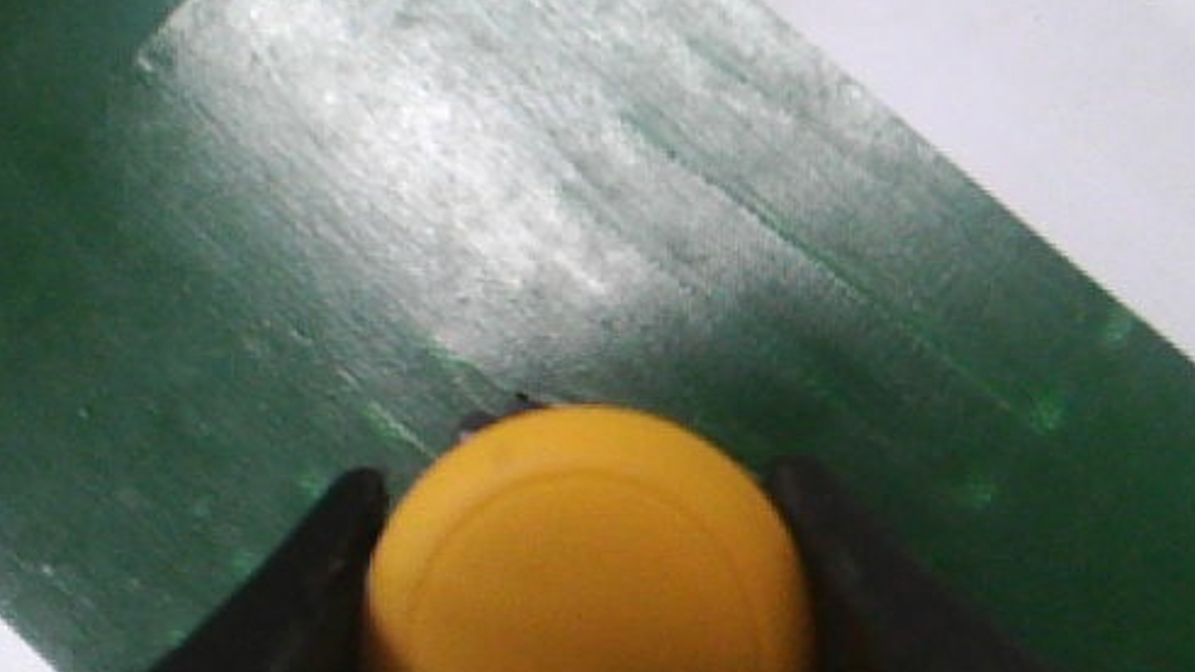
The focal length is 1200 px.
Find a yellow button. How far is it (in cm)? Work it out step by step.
Position in the image: (590, 639)
Endpoints: (368, 625), (809, 625)
Span in pixels = 809 − 368 = 441 px
Physical span ≈ 3.4 cm
Depth = focal length × physical span ÷ span in pixels = 1200 × 3.4 ÷ 441 = 9.3 cm
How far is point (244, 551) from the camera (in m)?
0.181
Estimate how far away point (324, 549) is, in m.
0.095
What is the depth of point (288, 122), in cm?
18.7
